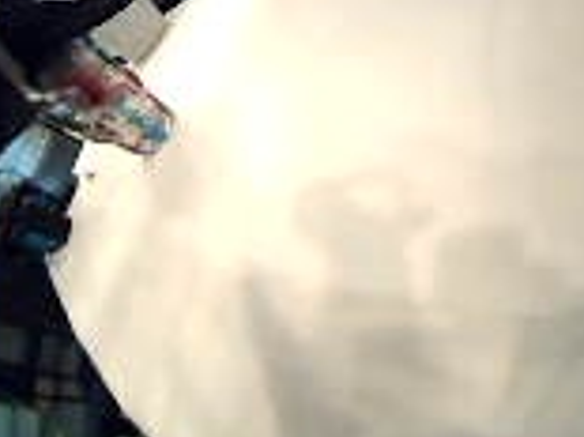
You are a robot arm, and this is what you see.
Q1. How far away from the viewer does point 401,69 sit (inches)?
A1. 6.9 inches, roughly.

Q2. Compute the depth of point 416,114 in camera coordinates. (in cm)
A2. Somewhere near 15.8 centimeters.

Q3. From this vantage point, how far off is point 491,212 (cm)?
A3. About 11.9 centimeters.

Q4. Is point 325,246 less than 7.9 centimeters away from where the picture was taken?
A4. No

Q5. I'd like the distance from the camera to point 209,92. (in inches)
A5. Depth: 13.3 inches.

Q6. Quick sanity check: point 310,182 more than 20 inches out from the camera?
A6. No

